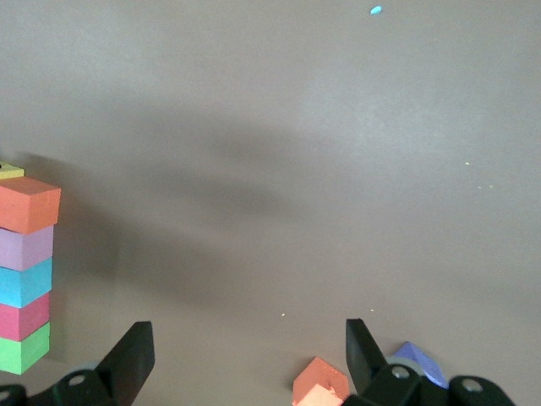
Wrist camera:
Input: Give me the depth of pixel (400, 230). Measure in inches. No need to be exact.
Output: ~17 in
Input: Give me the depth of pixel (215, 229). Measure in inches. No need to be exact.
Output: ~19 in
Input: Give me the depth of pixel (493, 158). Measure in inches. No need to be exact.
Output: ~16 in
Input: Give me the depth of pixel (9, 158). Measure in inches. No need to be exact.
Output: ~19 in
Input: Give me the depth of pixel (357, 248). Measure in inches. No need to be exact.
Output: ~18 in
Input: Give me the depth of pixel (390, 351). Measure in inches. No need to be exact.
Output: ~19 in
